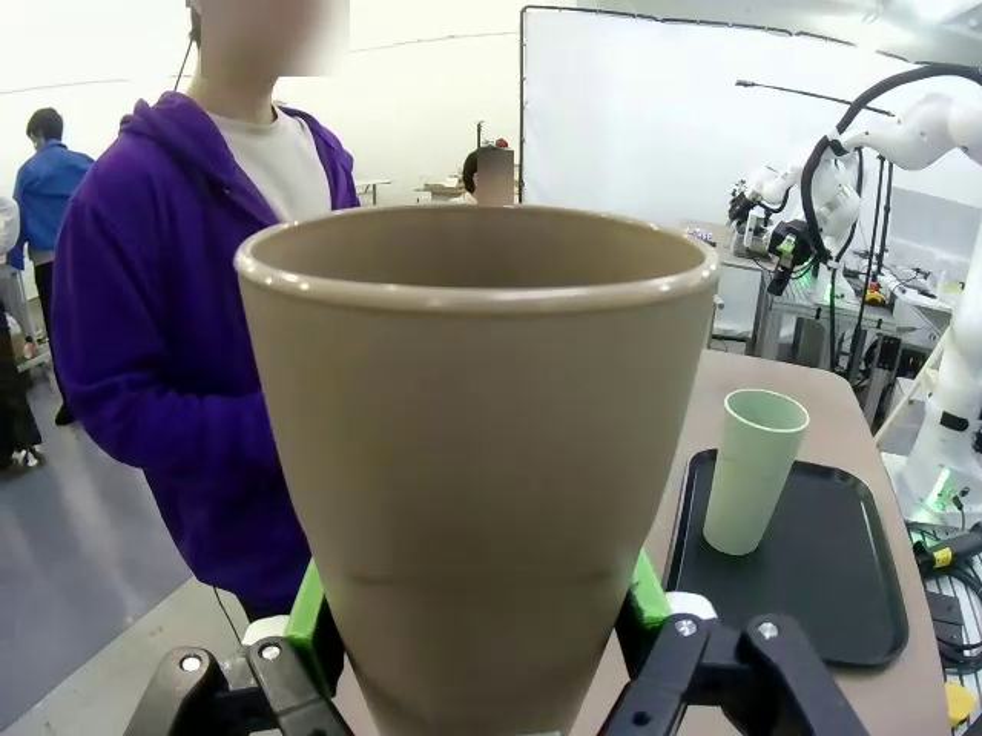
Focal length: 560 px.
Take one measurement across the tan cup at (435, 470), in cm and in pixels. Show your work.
Actual size ≈ 5.8 cm
Endpoints: (284, 470), (668, 470)
Apparent size = 668 - 284 = 384 px
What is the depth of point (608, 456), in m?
0.069
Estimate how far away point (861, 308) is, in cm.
159.9
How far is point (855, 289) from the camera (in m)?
1.794
